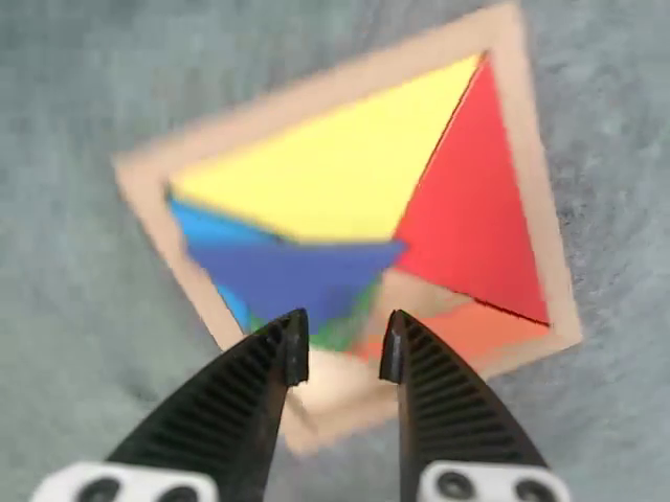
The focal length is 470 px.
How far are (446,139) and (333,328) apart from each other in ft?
0.244

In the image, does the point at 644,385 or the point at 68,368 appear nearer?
the point at 68,368

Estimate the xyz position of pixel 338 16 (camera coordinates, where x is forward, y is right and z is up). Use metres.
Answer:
(0.137, -0.002, 0.068)

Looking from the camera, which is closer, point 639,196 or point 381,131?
point 381,131

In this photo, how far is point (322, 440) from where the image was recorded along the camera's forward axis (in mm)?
188

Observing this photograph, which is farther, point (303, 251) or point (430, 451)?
point (303, 251)

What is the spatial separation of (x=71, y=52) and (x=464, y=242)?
0.131 meters

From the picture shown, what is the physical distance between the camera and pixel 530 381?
0.199 meters

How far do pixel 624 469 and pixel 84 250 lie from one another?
0.836 ft

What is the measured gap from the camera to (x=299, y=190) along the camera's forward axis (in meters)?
0.146

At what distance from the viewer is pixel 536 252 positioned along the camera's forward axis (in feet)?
0.537

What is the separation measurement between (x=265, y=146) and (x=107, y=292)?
3.05 inches

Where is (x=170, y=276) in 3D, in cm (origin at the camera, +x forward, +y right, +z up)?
(16.4, -6.1, -0.9)

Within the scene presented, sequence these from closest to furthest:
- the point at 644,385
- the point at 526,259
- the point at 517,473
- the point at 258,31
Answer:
the point at 517,473, the point at 258,31, the point at 526,259, the point at 644,385

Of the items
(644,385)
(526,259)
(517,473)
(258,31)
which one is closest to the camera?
(517,473)

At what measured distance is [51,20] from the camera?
0.129 metres

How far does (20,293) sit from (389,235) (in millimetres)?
126

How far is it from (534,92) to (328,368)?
12.1 centimetres

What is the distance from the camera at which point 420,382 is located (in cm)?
10.1

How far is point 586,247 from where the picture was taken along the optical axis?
0.176m

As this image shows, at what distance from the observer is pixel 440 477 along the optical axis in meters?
0.074

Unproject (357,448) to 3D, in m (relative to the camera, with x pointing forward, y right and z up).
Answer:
(0.203, 0.005, -0.085)

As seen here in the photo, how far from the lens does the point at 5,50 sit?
0.131 meters
